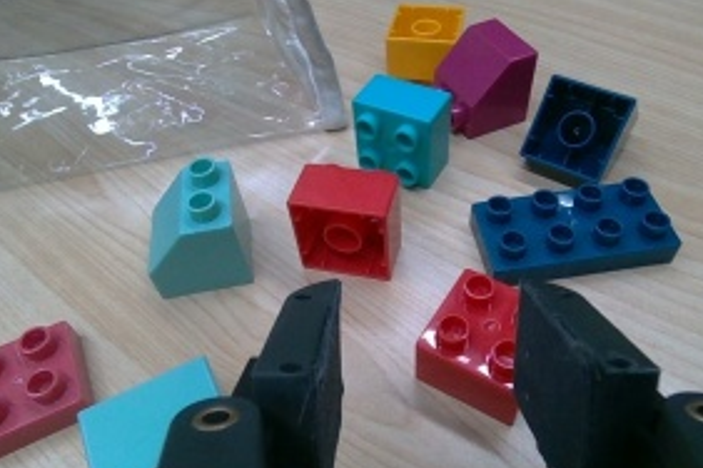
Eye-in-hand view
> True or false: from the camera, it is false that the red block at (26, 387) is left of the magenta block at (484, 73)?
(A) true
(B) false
(B) false
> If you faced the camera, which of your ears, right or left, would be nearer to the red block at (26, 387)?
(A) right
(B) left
(A) right
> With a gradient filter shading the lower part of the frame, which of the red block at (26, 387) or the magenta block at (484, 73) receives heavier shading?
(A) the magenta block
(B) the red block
(B) the red block
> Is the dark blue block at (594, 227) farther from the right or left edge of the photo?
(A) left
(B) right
(A) left
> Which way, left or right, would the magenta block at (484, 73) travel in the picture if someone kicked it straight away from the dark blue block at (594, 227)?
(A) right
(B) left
(B) left
